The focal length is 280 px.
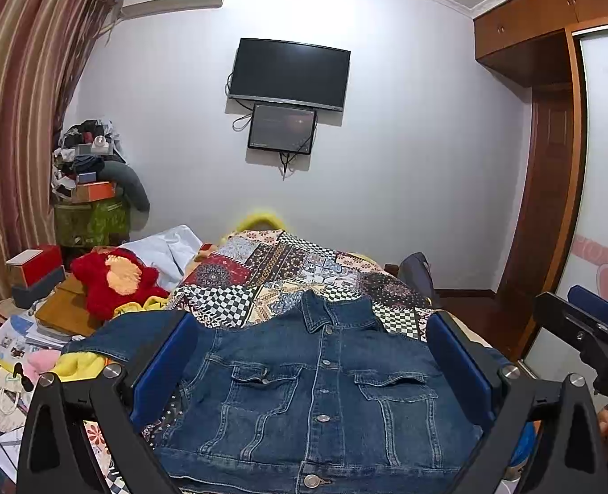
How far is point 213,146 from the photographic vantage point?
1685 mm

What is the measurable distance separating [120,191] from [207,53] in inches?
44.09

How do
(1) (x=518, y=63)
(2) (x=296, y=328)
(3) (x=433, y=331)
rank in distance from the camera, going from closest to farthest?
(3) (x=433, y=331)
(2) (x=296, y=328)
(1) (x=518, y=63)

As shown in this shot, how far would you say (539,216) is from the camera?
163.6 cm

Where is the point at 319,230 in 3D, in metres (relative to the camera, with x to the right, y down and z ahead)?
(0.106, -0.118, 1.920)

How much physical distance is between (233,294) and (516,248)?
2.411m

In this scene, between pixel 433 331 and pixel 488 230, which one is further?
pixel 488 230

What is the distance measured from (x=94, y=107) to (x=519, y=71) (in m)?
3.510

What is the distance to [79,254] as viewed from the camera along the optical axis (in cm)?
135.3

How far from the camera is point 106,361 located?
14.71 inches

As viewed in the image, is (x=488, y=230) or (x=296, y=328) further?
(x=488, y=230)

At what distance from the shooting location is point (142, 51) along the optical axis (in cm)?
139.2

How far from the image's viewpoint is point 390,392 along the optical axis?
0.388 metres

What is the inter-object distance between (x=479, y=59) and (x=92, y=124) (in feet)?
10.206

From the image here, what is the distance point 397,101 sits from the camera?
1.656m

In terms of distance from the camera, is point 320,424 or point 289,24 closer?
point 320,424

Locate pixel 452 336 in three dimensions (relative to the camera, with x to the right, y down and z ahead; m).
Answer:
(0.055, 0.034, 0.088)

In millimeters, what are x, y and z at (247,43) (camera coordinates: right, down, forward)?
(-387, -1342, 1416)

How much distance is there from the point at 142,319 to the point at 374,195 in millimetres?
1682

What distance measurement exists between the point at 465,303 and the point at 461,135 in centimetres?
141.8

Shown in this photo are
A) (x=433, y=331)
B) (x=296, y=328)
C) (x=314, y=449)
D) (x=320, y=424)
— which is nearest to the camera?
(x=433, y=331)

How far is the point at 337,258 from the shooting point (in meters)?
1.112

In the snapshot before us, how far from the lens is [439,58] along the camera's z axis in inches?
61.00
